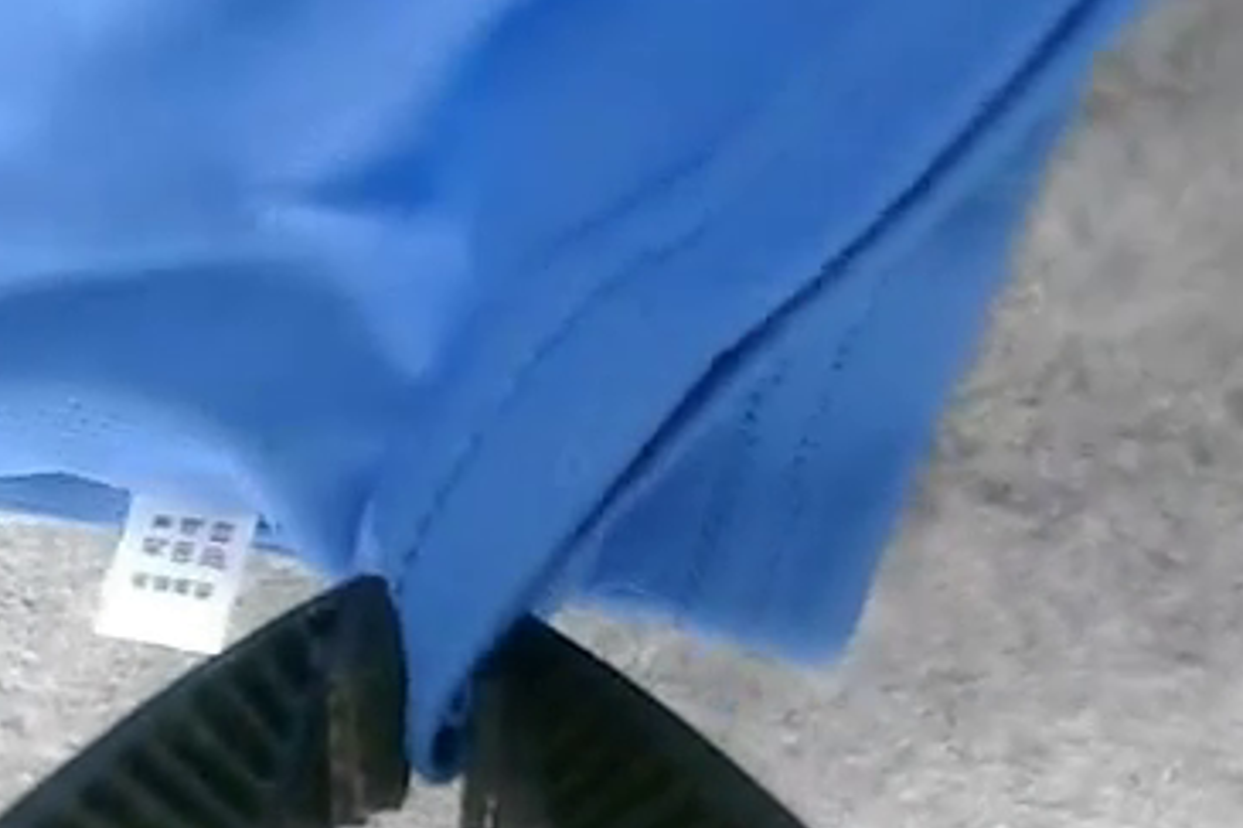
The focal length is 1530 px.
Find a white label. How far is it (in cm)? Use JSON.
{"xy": [189, 563], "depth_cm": 18.9}
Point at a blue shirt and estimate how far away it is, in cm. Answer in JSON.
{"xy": [427, 76], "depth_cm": 14.1}
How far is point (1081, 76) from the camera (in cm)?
13.4
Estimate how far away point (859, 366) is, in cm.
15.1
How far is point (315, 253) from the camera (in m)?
0.152
